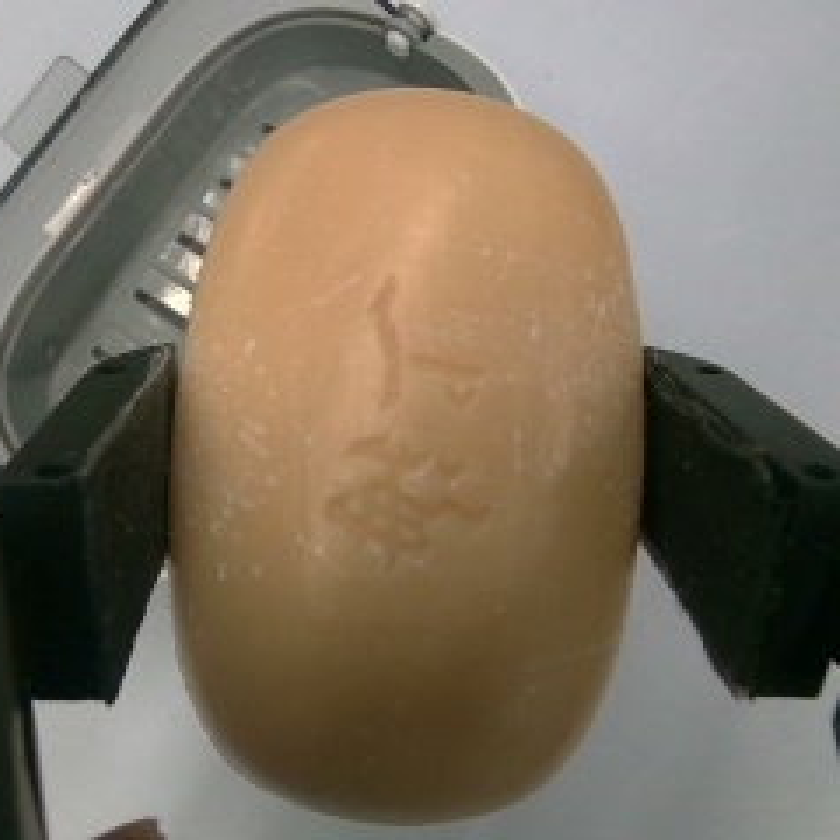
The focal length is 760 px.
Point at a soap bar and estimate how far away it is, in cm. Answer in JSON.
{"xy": [407, 428], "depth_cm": 7.6}
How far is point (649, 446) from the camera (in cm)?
9.6
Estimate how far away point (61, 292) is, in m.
0.163
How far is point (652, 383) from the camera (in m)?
0.095
